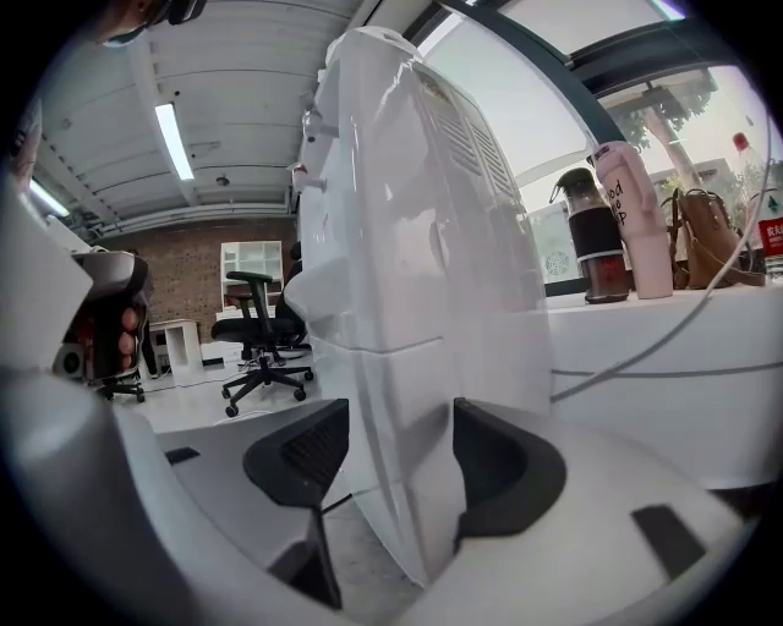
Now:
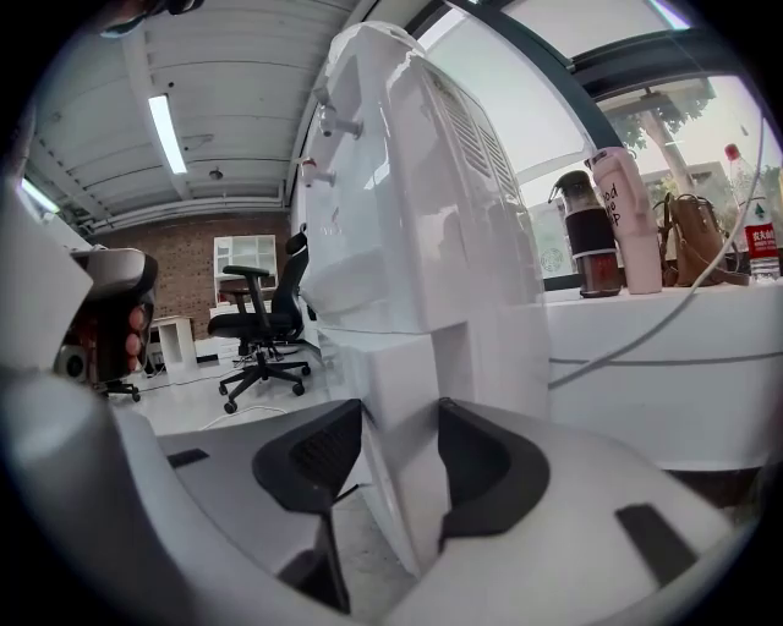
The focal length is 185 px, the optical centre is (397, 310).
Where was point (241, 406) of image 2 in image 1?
[243, 410]
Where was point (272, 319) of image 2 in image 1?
[275, 324]
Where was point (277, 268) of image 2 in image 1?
[282, 273]
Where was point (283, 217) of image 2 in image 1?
[289, 222]
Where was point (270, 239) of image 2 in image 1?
[277, 244]
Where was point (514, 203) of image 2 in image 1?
[512, 204]
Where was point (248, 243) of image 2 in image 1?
[255, 249]
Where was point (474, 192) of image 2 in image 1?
[453, 189]
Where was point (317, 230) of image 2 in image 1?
[310, 237]
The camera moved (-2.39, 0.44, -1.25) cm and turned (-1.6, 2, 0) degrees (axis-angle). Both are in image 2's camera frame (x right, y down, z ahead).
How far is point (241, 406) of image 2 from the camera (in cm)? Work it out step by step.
Match in image 1: (243, 410)
Lens distortion: too large to triangulate
Estimated depth: about 77.8 cm
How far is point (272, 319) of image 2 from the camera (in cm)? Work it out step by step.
Match in image 1: (275, 324)
Lens distortion: too large to triangulate
Estimated depth: about 91.6 cm
